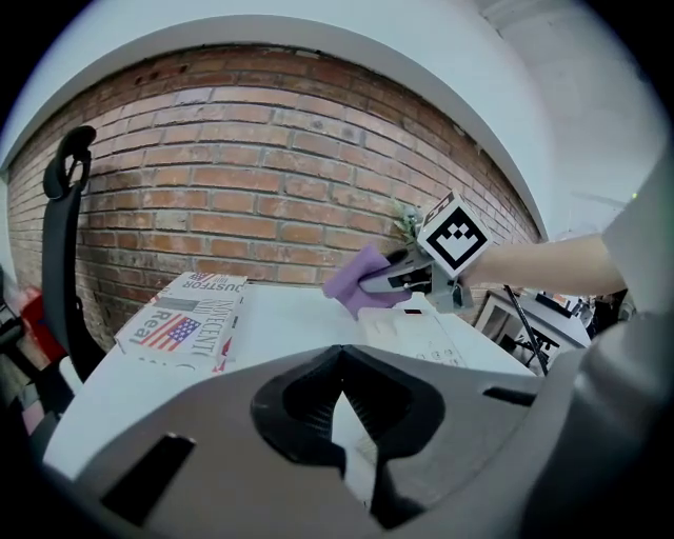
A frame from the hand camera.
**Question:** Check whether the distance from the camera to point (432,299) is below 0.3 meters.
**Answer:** yes

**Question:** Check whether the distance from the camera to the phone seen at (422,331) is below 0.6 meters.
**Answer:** yes

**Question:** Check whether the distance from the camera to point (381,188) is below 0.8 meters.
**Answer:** yes

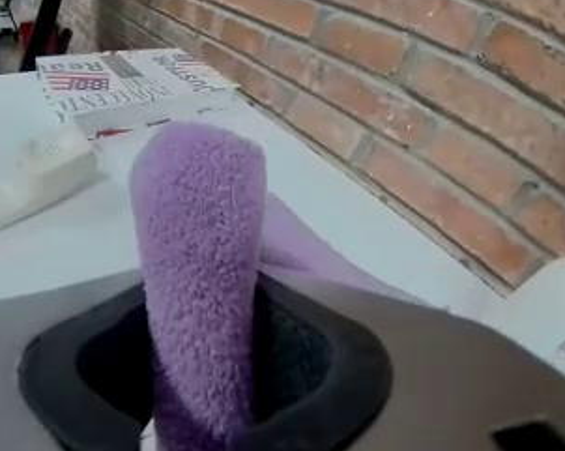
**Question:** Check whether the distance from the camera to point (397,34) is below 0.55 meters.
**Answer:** yes

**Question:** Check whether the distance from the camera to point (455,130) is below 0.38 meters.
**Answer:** yes

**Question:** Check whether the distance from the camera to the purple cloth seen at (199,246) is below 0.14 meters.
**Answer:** yes

